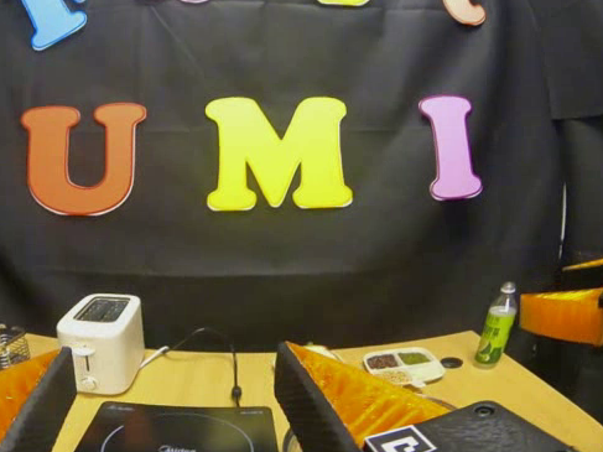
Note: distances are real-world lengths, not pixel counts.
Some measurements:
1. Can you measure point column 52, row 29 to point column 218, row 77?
They're about 43.6 centimetres apart.
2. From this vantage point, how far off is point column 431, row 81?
Roughly 93.4 centimetres from the viewpoint.
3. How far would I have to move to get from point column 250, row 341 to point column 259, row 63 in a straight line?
Looks like 72.4 centimetres.
